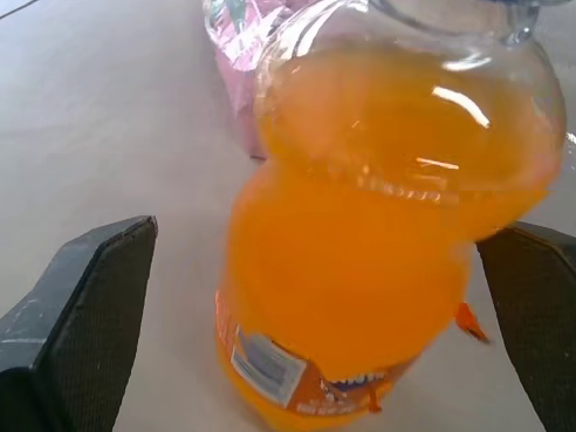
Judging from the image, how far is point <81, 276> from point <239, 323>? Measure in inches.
2.2 in
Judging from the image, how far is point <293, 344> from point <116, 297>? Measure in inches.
1.8 in
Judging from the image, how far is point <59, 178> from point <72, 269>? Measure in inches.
5.5 in
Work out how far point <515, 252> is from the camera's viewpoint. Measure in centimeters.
That's 8.6 cm.
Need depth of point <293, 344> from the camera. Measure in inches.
About 4.2 in from the camera.
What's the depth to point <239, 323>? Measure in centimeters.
11.6 cm or so.
